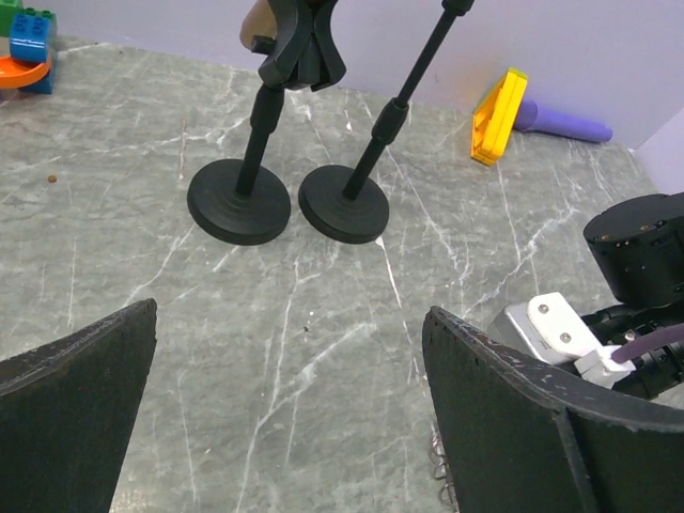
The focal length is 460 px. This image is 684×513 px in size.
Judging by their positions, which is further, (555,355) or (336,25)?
(336,25)

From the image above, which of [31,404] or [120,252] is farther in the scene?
[120,252]

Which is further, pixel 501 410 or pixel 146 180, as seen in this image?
pixel 146 180

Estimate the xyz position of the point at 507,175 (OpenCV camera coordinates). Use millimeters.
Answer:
(247, -121, 715)

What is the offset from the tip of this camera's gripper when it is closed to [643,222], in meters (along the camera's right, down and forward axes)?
(0.198, -0.038, 0.140)

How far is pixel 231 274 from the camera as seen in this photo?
44.0 centimetres

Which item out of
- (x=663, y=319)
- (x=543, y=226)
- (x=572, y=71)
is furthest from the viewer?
(x=572, y=71)

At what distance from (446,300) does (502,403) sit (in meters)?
0.441

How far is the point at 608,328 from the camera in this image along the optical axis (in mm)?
322

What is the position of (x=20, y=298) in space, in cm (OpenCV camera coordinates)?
(-26.1, 3.4, 35.3)

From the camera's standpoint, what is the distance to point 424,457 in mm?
407

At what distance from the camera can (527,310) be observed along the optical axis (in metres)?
0.271

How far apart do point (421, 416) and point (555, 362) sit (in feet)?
0.658

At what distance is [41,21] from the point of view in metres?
0.460

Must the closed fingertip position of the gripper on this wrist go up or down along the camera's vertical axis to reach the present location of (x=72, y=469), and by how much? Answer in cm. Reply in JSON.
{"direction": "down", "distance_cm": 2.7}

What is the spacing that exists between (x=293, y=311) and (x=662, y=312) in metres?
0.285

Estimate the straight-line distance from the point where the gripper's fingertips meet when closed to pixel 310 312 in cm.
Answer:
30.3

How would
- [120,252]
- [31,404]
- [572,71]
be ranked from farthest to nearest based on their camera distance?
[572,71] > [120,252] > [31,404]

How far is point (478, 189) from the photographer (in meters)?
0.666

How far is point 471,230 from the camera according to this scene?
1.997 feet

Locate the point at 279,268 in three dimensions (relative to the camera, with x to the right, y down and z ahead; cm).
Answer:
(-6.4, 1.2, 46.5)

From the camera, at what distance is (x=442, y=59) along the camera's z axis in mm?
699

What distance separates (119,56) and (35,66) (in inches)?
4.94

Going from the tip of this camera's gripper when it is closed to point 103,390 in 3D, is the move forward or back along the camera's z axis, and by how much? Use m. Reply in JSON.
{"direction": "back", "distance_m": 0.041}

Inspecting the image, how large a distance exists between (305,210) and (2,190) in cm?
29.5

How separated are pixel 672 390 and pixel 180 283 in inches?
22.79

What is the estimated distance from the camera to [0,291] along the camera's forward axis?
350mm
